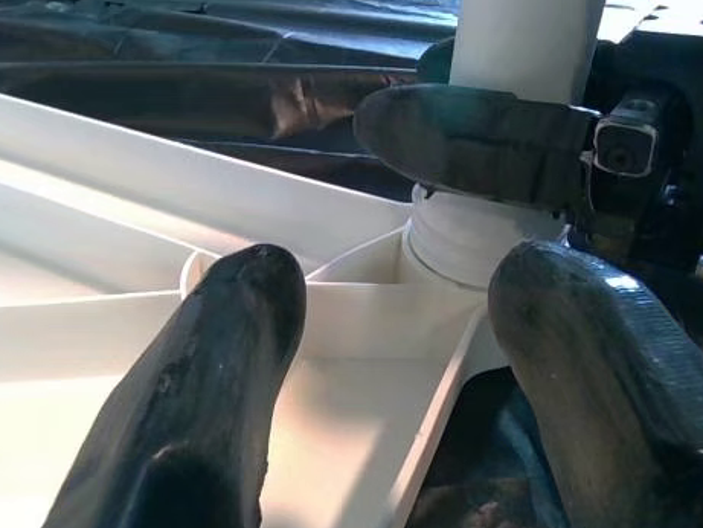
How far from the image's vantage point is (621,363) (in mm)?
65

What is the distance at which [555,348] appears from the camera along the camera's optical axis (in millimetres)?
79

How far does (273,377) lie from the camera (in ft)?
0.280

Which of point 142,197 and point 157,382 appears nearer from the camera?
point 157,382

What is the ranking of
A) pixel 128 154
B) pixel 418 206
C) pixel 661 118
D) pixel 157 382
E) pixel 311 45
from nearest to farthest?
pixel 157 382 → pixel 661 118 → pixel 418 206 → pixel 128 154 → pixel 311 45

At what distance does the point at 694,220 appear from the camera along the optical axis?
0.435 feet

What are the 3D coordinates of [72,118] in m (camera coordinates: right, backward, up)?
(-0.105, -0.229, 0.055)

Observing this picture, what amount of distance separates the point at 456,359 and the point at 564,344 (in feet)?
0.243

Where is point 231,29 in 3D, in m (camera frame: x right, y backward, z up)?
(-0.079, -0.399, 0.156)

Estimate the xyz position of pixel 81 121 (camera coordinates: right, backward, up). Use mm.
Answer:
(-101, -228, 54)

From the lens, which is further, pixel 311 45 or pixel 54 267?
pixel 311 45

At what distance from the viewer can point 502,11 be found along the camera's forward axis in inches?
4.94

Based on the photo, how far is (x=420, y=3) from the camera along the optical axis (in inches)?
18.82

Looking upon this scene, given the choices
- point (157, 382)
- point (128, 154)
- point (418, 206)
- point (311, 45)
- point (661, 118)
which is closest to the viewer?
point (157, 382)

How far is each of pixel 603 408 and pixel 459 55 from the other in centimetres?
9.5

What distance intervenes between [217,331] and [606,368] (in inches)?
1.71

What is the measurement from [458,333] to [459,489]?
0.125 feet

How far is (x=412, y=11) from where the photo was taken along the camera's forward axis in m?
0.461

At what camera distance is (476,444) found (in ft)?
0.502

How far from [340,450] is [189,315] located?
3.29 inches

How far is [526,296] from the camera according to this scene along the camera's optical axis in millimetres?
88

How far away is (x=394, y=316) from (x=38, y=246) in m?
0.126

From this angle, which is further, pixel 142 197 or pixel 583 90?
pixel 142 197
